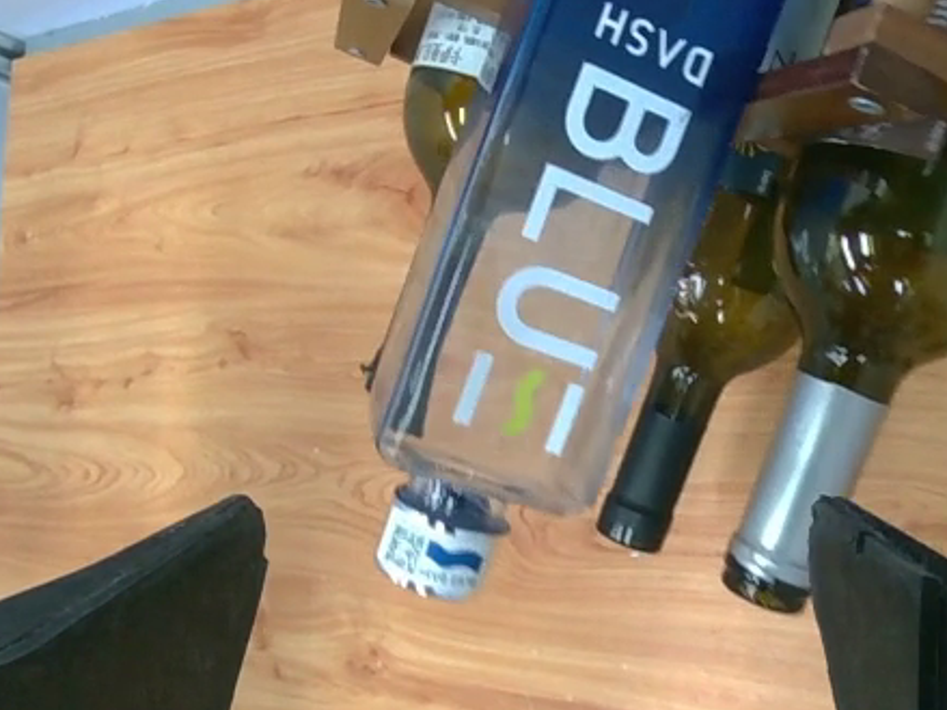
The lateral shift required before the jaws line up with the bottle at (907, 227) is 0.096 metres right.
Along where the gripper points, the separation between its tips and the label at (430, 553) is 0.047 metres.
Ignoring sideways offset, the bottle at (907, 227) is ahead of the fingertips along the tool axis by 0.115 metres.
